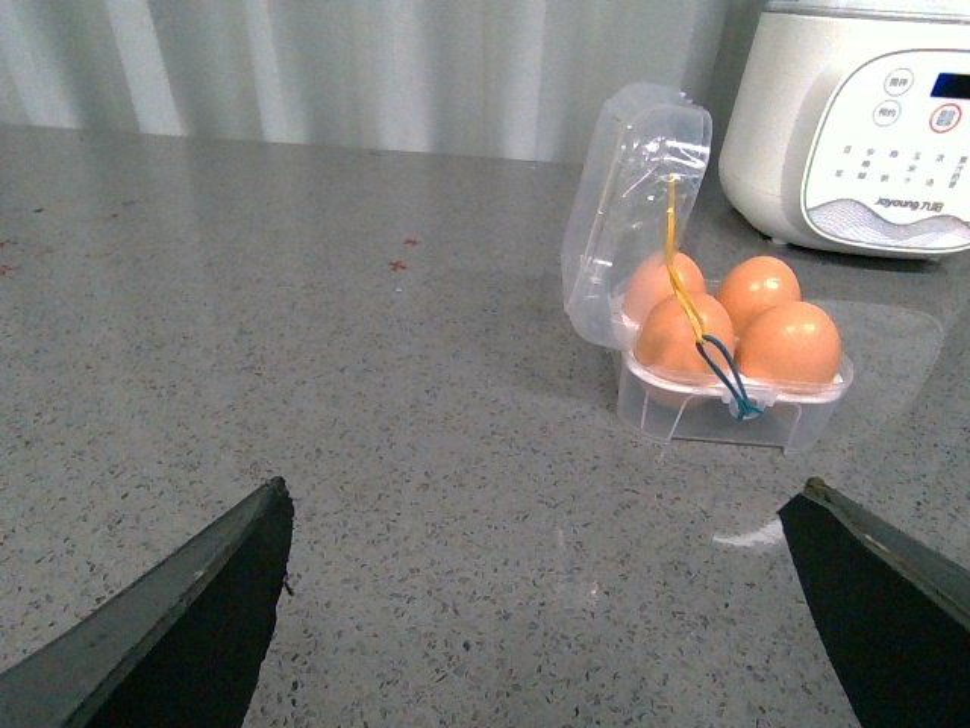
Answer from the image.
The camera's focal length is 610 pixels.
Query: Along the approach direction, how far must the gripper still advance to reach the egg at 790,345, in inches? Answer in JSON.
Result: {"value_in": 5.6}
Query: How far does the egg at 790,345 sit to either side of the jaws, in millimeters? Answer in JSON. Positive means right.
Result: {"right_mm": 118}
